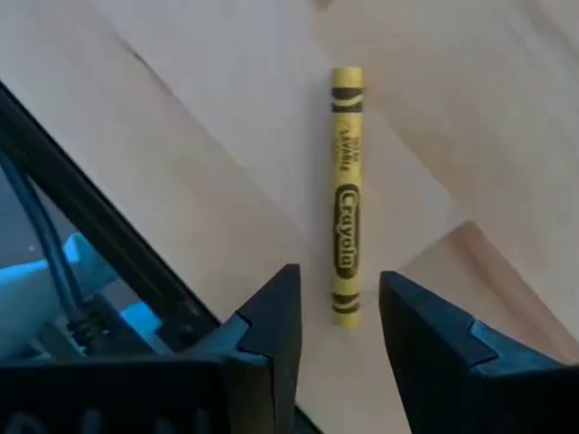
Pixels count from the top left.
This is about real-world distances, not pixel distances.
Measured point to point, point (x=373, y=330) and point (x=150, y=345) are 0.077 meters apart.
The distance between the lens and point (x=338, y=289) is 0.122 meters.
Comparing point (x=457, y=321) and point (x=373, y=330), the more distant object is point (x=373, y=330).
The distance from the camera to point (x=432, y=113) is 0.104 meters.
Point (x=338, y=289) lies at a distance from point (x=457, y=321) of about 0.052 meters.
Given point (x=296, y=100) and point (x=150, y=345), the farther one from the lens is point (x=150, y=345).
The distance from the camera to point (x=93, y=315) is 0.138 meters.
